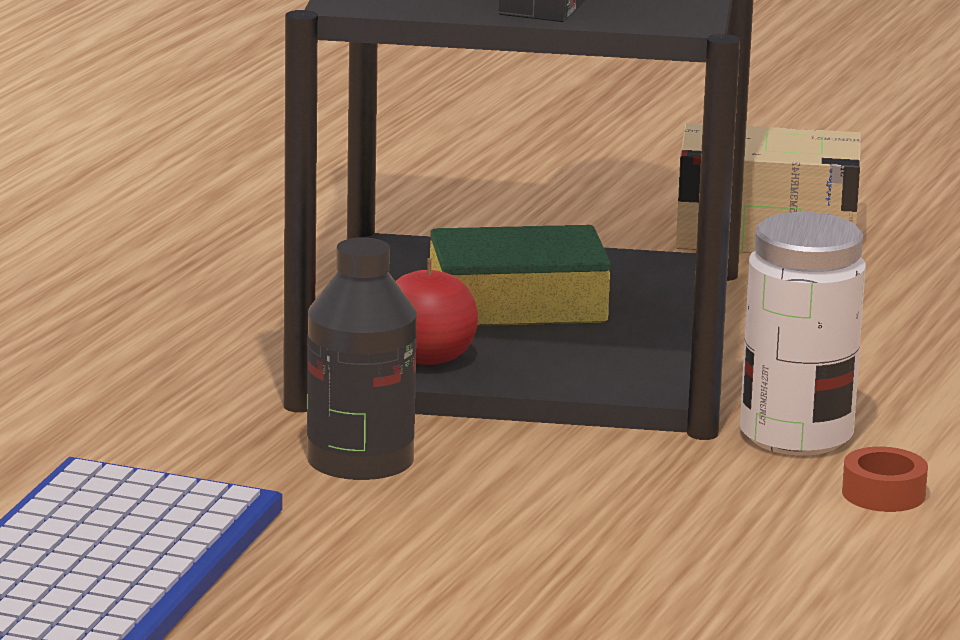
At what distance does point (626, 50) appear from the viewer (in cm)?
201.3

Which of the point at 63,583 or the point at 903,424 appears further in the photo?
the point at 903,424

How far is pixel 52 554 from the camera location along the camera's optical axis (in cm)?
188.6

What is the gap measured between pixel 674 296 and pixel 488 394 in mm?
202

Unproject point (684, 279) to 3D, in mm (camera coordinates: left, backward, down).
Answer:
(-131, -2285, -26)

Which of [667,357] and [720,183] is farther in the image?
[667,357]

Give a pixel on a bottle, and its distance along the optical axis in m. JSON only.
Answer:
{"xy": [361, 368], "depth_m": 1.997}

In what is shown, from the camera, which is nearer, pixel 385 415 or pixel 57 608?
pixel 57 608

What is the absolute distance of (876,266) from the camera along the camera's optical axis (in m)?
2.36

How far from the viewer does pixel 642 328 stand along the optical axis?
220.6 cm

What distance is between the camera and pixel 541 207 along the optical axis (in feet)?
8.02

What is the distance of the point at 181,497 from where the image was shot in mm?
1961

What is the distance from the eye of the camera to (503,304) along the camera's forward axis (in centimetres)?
219.8

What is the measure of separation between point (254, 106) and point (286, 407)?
55.9 cm

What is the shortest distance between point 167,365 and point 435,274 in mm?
177

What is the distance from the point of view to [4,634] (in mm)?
1805

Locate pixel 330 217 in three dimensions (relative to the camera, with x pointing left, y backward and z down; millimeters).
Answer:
(101, -2415, -69)

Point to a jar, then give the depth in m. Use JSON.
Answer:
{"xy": [802, 333], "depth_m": 2.035}

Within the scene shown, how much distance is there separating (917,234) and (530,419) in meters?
0.42
